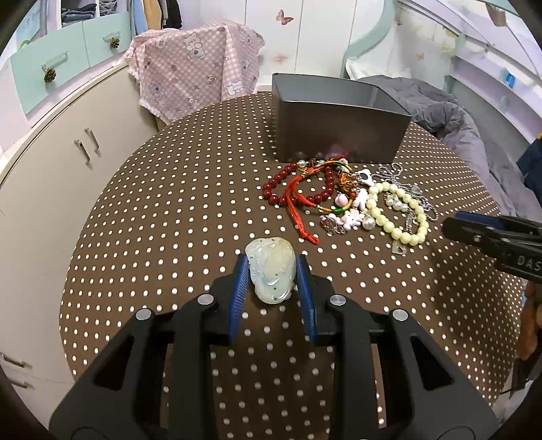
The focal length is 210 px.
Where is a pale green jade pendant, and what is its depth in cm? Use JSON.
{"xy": [271, 267], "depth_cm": 11.1}
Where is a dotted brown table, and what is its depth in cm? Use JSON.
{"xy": [169, 203], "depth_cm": 17.1}
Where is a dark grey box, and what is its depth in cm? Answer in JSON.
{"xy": [339, 118], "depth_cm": 17.1}
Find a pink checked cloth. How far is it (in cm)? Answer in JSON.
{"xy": [193, 78], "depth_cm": 74.7}
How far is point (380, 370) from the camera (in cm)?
8.5
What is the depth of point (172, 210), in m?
0.166
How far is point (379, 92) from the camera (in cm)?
21.5
